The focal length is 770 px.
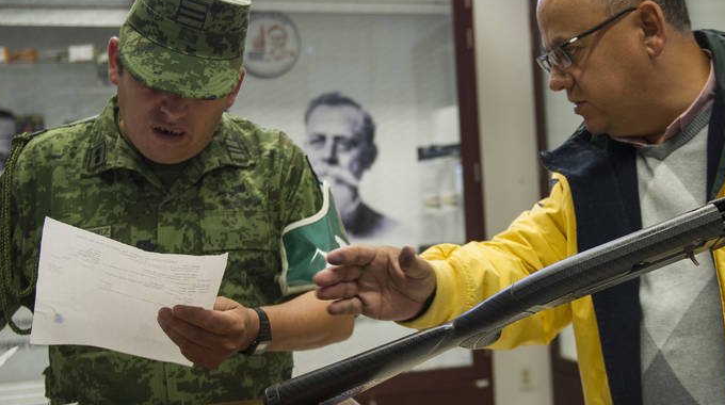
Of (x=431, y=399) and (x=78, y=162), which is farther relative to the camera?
(x=431, y=399)

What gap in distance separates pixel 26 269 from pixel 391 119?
2783 mm

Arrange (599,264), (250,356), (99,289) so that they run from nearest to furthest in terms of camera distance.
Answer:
(599,264) → (99,289) → (250,356)

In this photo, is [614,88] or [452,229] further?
[452,229]

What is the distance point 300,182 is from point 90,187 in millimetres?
430

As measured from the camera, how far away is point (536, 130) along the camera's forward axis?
173 inches

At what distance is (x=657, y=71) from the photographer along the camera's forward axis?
1.38 metres

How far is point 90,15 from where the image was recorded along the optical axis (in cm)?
359

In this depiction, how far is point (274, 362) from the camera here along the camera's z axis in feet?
5.06

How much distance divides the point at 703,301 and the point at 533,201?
3372 millimetres

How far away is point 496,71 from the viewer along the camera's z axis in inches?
182

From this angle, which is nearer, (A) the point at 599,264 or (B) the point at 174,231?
(A) the point at 599,264

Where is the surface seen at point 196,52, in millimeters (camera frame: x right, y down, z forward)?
(-331, -298, 1541)

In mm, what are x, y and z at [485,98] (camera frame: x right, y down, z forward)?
(731, -616, 4590)

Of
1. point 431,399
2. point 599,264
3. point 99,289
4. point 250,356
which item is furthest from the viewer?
point 431,399

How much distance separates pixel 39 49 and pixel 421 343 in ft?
10.7

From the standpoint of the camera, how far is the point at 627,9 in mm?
1376

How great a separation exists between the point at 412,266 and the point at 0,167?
3.02 metres

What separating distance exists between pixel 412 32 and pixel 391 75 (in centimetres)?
26

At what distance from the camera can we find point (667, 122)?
140cm

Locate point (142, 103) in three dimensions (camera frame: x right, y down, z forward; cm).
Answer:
(-44, -19, 152)

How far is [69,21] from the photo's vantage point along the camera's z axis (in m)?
3.57

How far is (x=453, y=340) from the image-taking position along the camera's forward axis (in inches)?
40.7
